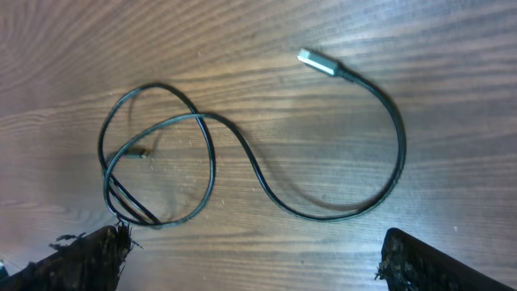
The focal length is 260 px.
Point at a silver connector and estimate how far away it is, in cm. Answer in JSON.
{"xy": [320, 61], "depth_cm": 18.0}
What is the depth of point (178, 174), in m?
0.289
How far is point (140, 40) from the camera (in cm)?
25.4
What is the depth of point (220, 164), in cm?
25.9
